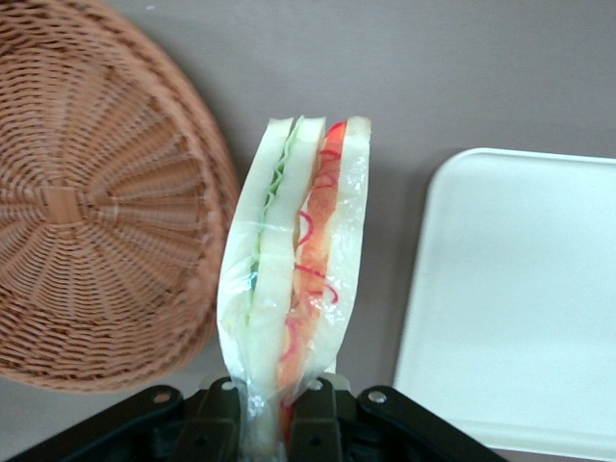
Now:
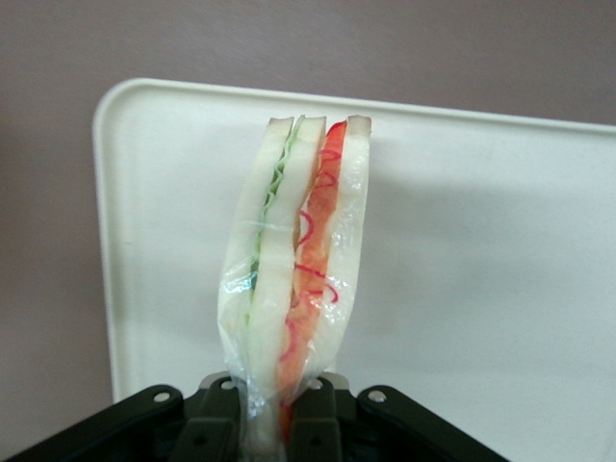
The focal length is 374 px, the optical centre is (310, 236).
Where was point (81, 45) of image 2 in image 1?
[420, 116]
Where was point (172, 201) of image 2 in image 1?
[471, 238]
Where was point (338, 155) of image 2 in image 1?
moved
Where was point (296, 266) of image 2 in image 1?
moved
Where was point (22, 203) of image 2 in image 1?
hidden
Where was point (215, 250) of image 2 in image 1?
[499, 277]
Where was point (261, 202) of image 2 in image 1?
moved
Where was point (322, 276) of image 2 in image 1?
moved
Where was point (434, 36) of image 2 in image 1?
out of view
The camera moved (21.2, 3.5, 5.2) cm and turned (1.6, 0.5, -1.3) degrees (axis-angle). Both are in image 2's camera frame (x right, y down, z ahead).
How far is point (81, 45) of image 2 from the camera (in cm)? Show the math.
Same point in image 1: (420, 116)
Lens distortion: small
Corrected for the turn = (420, 116) rotated by (-1.6, -0.5, 1.3) degrees = (418, 130)
Shift in x = 418 − 81 = 337 px
Pixels from centre = 418 − 310 = 108 px
Depth = (focal length × move right − pixels from centre × move ahead) ÷ shift = (374 × 21.2 − 108 × 5.2) ÷ 337 = (7928.8 − 561.6) ÷ 337 = 7367.2 ÷ 337 = 21.9 cm
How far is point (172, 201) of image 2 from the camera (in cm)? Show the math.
Same point in image 1: (471, 238)
Lens distortion: small
Corrected for the turn = (471, 238) rotated by (-1.6, -0.5, 1.3) degrees = (467, 252)
Shift in x = 467 − 172 = 295 px
Pixels from centre = 467 − 310 = 157 px
Depth = (focal length × move right − pixels from centre × move ahead) ÷ shift = (374 × 21.2 − 157 × 5.2) ÷ 295 = (7928.8 − 816.4) ÷ 295 = 7112.4 ÷ 295 = 24.1 cm
